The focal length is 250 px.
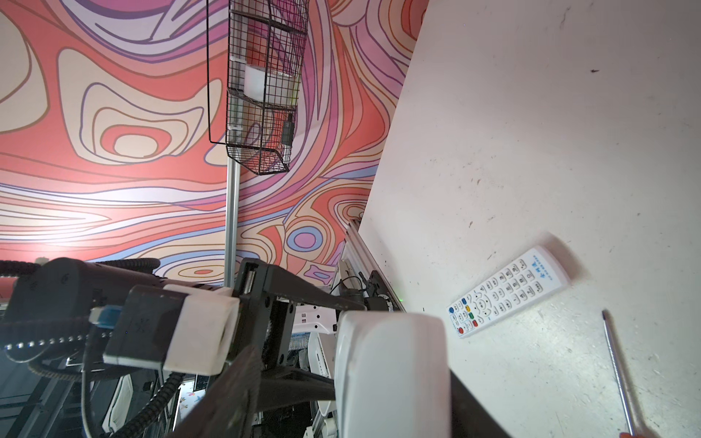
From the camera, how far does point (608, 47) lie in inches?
10.06

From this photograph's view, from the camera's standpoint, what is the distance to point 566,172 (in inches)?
11.13

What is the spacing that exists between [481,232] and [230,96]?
0.535m

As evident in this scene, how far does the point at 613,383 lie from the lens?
0.240 m

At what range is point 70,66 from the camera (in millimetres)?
452

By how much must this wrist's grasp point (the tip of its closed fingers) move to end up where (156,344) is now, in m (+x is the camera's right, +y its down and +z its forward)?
(-0.076, 0.000, 0.011)

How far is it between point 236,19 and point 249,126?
0.184m

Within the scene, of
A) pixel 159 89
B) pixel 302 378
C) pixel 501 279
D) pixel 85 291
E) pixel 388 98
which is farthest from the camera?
pixel 388 98

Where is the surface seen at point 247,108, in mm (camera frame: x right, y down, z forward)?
(-197, -227, 541)

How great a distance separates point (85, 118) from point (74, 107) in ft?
0.073

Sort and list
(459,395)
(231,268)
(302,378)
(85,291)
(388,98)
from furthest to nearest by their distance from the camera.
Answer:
1. (231,268)
2. (388,98)
3. (302,378)
4. (85,291)
5. (459,395)

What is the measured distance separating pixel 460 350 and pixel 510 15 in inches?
18.90

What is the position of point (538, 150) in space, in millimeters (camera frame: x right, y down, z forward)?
(256, -81, 311)

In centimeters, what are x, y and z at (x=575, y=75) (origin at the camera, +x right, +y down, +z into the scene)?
(27.3, -15.3, 27.9)

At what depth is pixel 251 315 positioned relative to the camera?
0.589 feet

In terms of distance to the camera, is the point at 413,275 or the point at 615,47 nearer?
the point at 615,47

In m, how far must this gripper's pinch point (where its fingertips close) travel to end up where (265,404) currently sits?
0.102

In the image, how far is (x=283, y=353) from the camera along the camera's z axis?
21.8cm

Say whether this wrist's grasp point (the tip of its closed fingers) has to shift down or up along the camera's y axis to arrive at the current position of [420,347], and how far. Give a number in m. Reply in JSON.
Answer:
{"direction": "up", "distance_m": 0.021}

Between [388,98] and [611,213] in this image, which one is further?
[388,98]

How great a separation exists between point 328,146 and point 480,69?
383 mm

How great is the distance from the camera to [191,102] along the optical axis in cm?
53.1

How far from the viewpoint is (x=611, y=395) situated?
0.241 metres

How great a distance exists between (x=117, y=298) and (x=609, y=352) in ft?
1.415

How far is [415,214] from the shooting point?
52.1 centimetres

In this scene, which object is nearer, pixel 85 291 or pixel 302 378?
pixel 85 291

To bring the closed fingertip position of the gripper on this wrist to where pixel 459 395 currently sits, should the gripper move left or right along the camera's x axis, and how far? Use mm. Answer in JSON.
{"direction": "right", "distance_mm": 35}
